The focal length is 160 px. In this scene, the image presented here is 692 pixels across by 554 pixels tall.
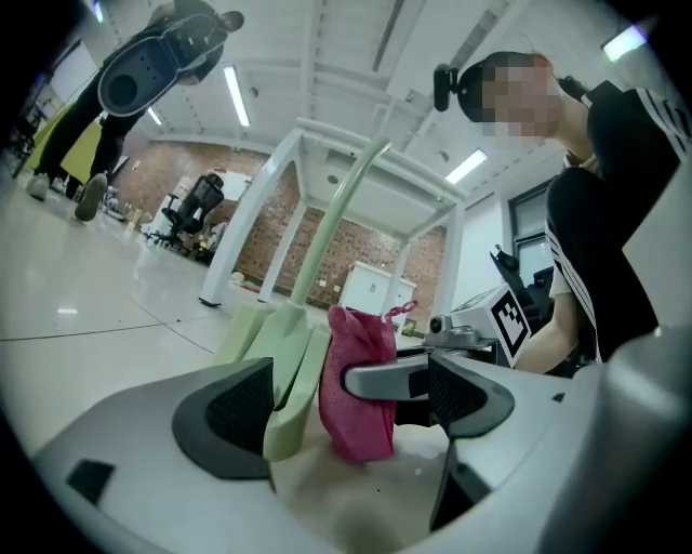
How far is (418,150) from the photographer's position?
2248mm

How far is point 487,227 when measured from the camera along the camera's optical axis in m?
2.249

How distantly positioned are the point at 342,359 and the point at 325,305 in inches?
98.54

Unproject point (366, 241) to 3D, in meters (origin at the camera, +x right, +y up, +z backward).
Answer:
(0.245, 0.654, -2.856)

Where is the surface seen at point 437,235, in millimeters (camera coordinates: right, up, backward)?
(1832, 936, -3247)

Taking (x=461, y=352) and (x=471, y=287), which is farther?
(x=471, y=287)

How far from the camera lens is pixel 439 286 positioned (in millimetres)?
579

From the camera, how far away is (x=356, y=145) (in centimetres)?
53.8

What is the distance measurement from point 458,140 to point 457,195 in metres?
2.386

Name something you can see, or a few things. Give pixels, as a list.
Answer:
- red cloth (359, 425)

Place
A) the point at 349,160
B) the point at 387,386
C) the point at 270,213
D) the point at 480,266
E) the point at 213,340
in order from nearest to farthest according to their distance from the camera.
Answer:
the point at 387,386, the point at 213,340, the point at 349,160, the point at 480,266, the point at 270,213

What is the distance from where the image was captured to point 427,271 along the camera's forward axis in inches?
121.10

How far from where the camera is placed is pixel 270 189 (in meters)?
0.493

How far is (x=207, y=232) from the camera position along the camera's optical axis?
1.746 m

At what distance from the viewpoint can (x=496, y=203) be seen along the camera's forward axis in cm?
209.2

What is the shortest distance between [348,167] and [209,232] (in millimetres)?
2239

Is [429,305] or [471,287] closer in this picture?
[471,287]

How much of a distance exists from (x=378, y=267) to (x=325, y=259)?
928 mm
